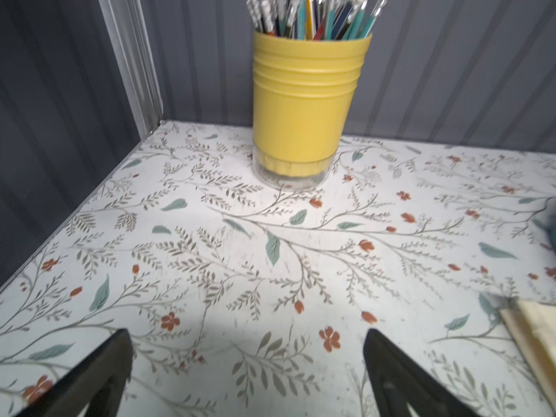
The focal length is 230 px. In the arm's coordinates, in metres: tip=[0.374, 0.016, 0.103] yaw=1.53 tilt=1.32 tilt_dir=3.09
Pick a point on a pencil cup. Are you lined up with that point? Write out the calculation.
Pencil cup: pixel (305, 73)
Where the gripper would land if lowered straight down: (243, 399)
Offset right in the picture ≈ 0.050 m
Offset up in the picture ≈ 0.186 m
Picture right, in the arm's axes = (cos(yaw), sin(yaw)) = (cos(1.53), sin(1.53)) = (0.041, 0.999)
Picture up, in the arm's axes = (-sin(yaw), cos(yaw)) = (-0.999, 0.041)
Move = offset right × picture right + offset up × picture up = 0.050 × (0.041, 0.999) + 0.186 × (-0.999, 0.041) = (-0.184, 0.058) m
New position = tip + move = (0.374, 0.016) + (-0.184, 0.058) = (0.190, 0.074) m
Length of the move = √((-0.184)² + 0.058²) = 0.193 m
Lined up (within 0.02 m)? 0.193 ≥ 0.02, so no
